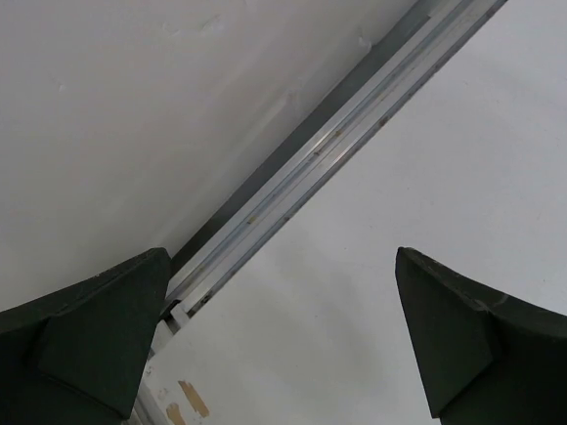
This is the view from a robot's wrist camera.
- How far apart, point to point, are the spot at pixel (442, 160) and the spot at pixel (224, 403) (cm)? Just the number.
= 21.6
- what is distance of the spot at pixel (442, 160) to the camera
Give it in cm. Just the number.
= 25.1
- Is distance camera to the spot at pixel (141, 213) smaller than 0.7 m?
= yes
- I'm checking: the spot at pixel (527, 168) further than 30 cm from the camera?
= no
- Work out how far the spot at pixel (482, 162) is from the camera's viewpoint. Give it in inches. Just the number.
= 9.5
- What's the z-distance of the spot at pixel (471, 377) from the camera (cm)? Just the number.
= 8.5
